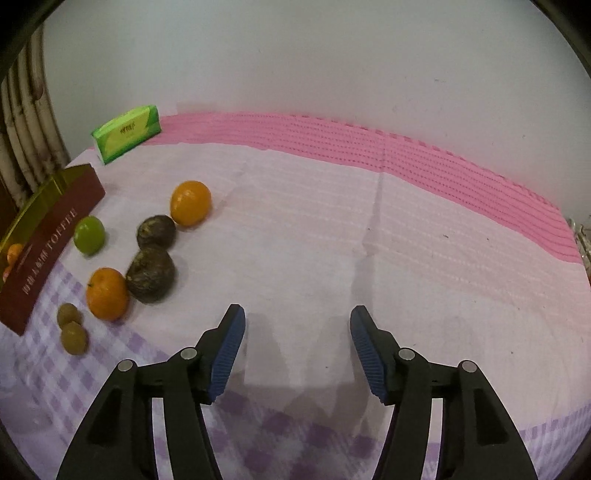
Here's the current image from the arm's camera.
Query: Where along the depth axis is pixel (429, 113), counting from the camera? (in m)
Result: About 0.278 m.
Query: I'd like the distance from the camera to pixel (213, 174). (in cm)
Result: About 23.4 cm.
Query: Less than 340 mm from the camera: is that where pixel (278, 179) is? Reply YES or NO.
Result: YES.
